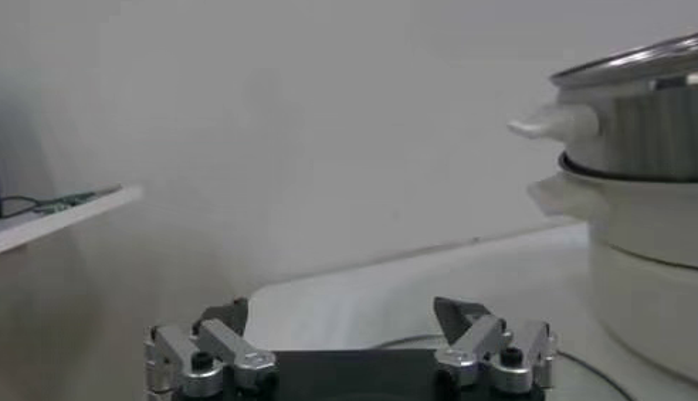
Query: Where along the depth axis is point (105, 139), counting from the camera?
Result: Close to 73.5 cm.
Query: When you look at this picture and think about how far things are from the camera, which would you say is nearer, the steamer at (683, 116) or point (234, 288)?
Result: the steamer at (683, 116)
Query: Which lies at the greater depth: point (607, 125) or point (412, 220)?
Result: Point (412, 220) is further away.
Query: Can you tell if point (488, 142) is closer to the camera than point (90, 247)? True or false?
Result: True
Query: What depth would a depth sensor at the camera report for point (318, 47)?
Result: Its depth is about 66.9 cm.
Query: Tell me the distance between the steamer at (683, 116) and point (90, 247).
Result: It's about 82.2 cm.
